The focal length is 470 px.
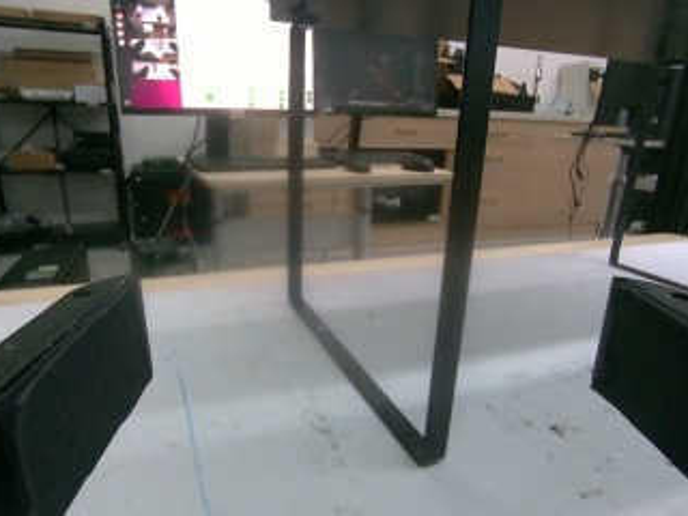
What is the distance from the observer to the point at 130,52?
4.231 feet

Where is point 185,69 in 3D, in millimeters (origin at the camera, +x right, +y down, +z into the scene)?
(-467, -556, 1357)

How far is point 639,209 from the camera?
2.24 meters

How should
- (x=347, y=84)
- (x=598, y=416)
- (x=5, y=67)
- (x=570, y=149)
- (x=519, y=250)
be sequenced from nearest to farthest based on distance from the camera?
(x=598, y=416)
(x=519, y=250)
(x=347, y=84)
(x=5, y=67)
(x=570, y=149)

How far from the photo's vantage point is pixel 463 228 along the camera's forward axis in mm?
170

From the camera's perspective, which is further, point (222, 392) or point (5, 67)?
point (5, 67)

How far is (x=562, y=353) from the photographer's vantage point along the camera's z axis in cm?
31.1

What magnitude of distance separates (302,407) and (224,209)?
142.1cm

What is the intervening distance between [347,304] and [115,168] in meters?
2.59

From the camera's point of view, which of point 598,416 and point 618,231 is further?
point 618,231

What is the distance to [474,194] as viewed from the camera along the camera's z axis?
0.17m

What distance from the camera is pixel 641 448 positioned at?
0.735 feet

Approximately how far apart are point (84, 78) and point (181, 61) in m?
1.47

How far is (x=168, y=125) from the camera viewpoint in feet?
9.16

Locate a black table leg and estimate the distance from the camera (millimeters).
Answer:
(452, 235), 170 millimeters

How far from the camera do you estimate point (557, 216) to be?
312.9 centimetres

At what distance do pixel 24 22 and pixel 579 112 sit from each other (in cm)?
334.5

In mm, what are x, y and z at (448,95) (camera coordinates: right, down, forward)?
(624, -977, 2840)
